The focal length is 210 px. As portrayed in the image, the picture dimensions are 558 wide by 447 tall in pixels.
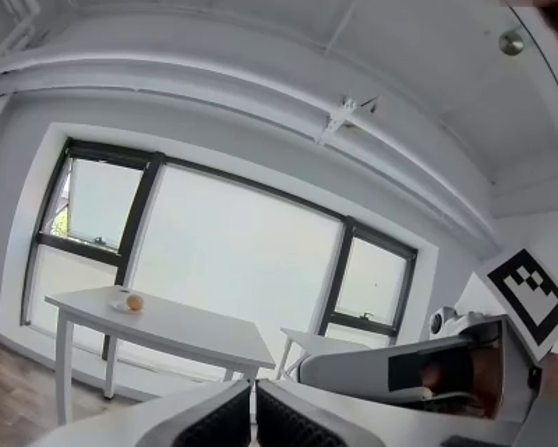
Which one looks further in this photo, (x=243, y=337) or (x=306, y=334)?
(x=306, y=334)

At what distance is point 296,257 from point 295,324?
0.574 meters

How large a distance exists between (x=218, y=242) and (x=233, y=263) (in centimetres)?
20.5

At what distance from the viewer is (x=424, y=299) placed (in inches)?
68.15

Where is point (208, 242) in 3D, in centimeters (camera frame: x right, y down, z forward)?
(-54.6, 13.5, 157.7)

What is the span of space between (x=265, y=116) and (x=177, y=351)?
1.337 metres

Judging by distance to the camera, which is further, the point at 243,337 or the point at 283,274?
the point at 283,274

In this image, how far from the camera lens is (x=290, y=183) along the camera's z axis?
160.5 centimetres

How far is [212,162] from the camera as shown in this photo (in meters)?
1.567

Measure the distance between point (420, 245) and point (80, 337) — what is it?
324.5 centimetres

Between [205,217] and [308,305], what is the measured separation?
1132mm

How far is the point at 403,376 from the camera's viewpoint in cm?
8.7

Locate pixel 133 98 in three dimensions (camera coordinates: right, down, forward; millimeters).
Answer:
(-990, -958, 1262)

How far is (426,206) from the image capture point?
170.8 cm

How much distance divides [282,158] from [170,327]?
127.1 centimetres

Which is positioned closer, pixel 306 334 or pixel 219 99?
pixel 219 99

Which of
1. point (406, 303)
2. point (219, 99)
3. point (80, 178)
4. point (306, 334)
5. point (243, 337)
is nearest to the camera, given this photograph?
point (243, 337)

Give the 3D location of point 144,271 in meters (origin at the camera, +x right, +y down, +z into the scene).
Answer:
(-1.034, 0.333, 1.390)

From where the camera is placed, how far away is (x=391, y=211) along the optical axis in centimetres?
171.3

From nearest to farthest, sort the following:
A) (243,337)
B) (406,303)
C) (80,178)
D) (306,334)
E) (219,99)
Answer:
(243,337) < (219,99) < (306,334) < (80,178) < (406,303)

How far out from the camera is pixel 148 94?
1228mm

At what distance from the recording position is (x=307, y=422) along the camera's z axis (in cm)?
6.0

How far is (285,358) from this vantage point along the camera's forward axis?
47.86 inches
